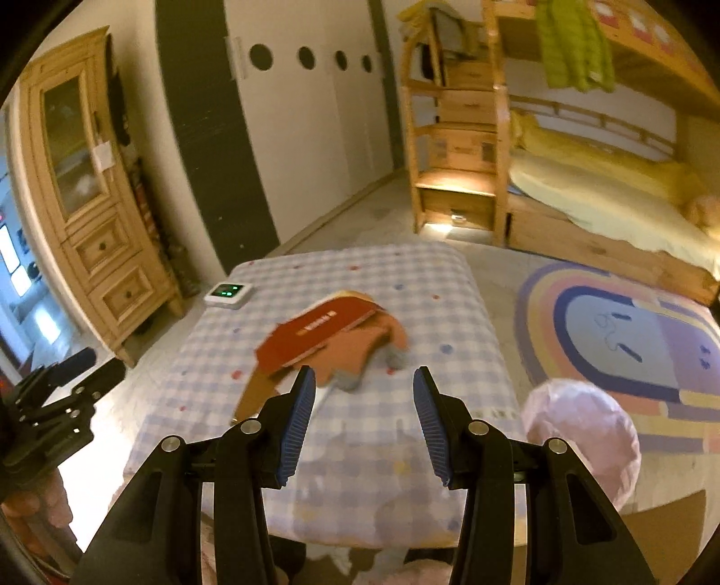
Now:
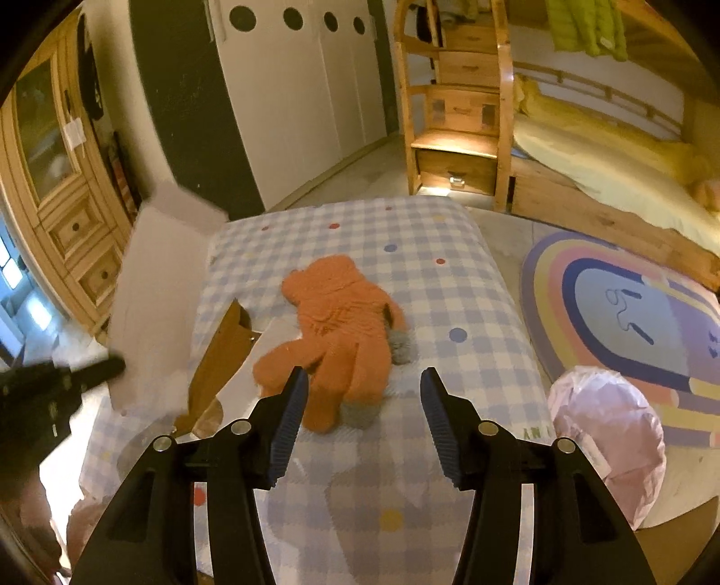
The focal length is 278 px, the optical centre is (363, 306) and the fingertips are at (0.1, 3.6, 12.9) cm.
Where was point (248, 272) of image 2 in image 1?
[287, 303]
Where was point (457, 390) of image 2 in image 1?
[446, 390]
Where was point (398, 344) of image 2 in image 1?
[404, 355]
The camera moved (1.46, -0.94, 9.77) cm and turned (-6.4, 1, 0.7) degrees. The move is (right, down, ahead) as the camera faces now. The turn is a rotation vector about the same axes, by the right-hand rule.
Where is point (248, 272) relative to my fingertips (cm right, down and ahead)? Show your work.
Match in image 1: (287, 303)
Lens distortion: too large to triangulate
Depth ≈ 31.5 cm
Right of the camera ≈ -14.0 cm
Down from the camera ≈ -4.1 cm
From the fingertips = (right, down, depth) − fingertips = (-14.0, -4.1, 31.5) − (0.1, 3.6, 12.9) = (-14.1, -7.7, 18.6) cm
Between the fingers? no
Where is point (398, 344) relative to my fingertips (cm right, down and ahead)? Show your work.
Match in image 1: (404, 355)
Lens distortion: small
Without the rotation = (404, 355) rotated by (6.4, -1, -0.7) degrees = (399, 323)
Parallax in y = 323 − 344 = -21 px
Pixels from centre = 323 − 306 = 17 px
Depth = (focal length × move down − pixels from centre × move ahead) / parallax = (278 × (-0.94) − 17 × 9.77) / (-21) = (-261.32 − 166.09) / (-21) = -427.41 / (-21) = 20.4 cm
Right of the camera = (x − centre x) × depth / focal length = (398 − 363) × 20.4 / 278 = 2.6 cm
Down from the camera = (y − centre y) × depth / focal length = (344 − 306) × 20.4 / 278 = 2.8 cm
From the fingertips = (right, down, depth) − fingertips = (2.6, 2.8, 20.4) − (0.1, 3.6, 12.9) = (2.5, -0.8, 7.5) cm
Between the fingers? no
